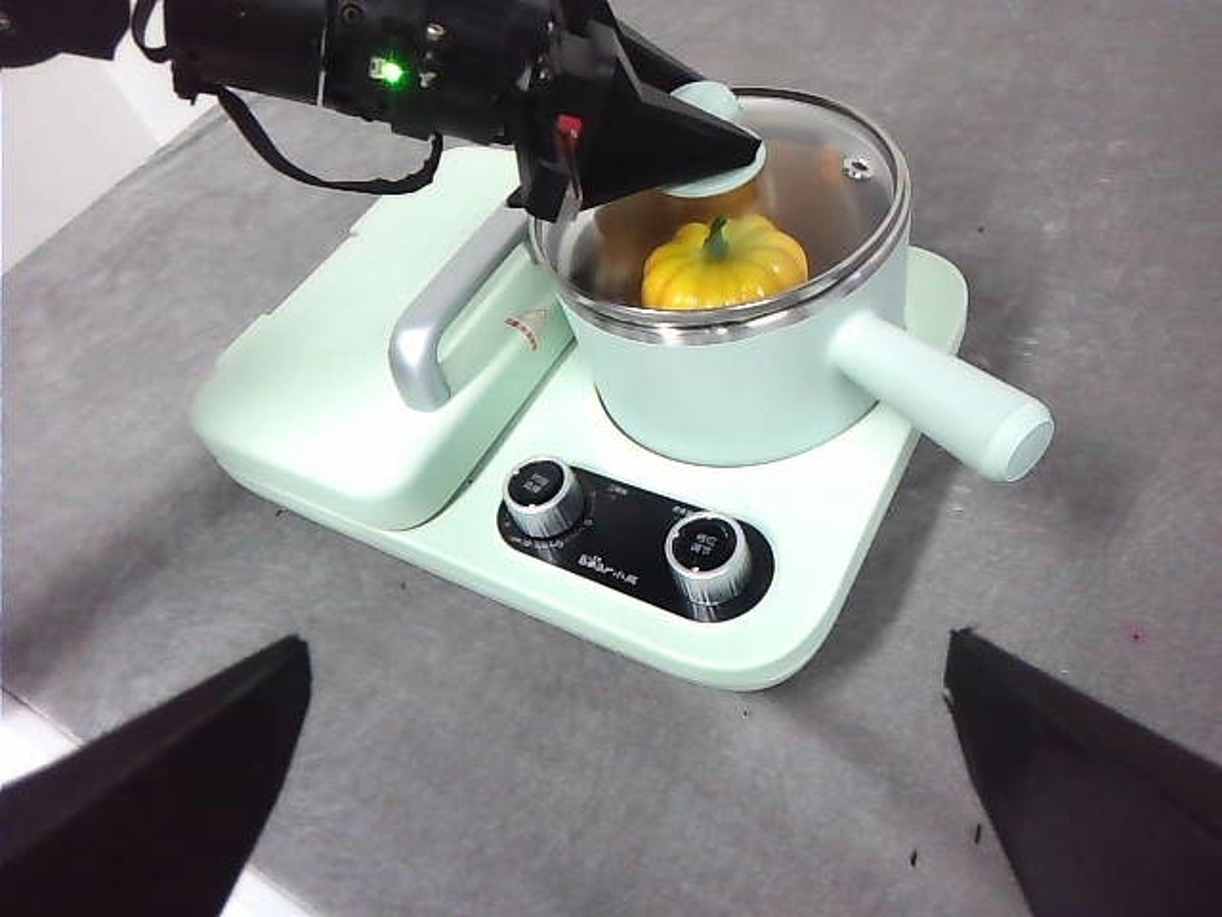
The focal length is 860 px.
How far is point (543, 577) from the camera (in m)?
0.376
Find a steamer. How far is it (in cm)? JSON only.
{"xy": [726, 392], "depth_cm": 34.8}
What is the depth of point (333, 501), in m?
0.417
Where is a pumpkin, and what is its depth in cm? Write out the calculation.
Position in the image: (726, 264)
Endpoints: (639, 275), (803, 248)
Apparent size = √((803 − 639)² + (275 − 248)²) = 166 px
Physical size ≈ 7.8 cm
Depth = focal length × physical size / apparent size = 860 × 7.8 / 166 = 40.4 cm
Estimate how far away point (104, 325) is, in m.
0.694
